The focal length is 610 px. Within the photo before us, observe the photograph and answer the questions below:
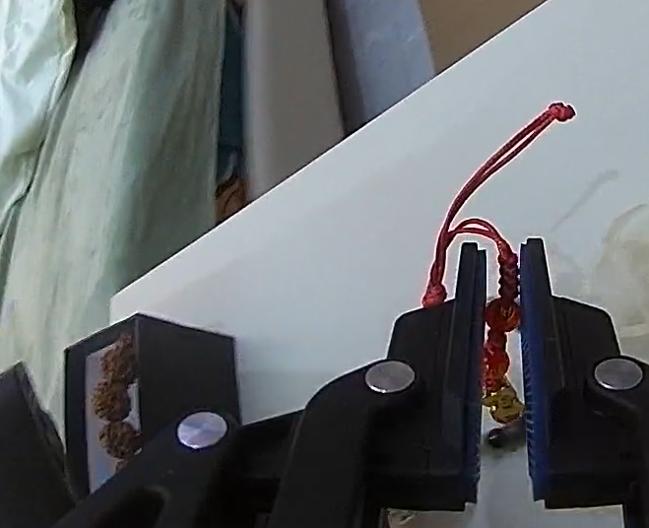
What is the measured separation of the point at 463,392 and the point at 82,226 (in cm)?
54.8

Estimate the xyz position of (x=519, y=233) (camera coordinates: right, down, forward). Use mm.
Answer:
(71, -10, 215)

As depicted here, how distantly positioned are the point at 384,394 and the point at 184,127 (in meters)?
0.570

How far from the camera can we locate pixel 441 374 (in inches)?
3.43

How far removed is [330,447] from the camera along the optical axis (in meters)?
0.074

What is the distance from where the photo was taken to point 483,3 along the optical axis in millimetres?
850

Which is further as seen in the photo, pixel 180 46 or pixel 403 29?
pixel 403 29

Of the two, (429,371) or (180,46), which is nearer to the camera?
(429,371)

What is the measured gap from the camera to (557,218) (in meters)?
0.204

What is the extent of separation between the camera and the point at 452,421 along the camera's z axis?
7.9 cm

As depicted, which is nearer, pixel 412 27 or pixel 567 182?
pixel 567 182

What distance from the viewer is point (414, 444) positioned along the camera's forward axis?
0.253 ft

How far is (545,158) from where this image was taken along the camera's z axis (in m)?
0.212

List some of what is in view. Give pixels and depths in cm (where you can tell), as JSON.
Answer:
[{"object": "bed", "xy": [52, 87], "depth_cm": 72.8}, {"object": "red cord bracelet", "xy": [500, 318]}]

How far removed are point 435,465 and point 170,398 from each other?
23.8 cm

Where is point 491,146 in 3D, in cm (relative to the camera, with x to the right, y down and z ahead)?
(6.7, -4.7, 23.2)

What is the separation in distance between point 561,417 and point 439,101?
0.207 m

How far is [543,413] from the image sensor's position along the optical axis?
77 millimetres
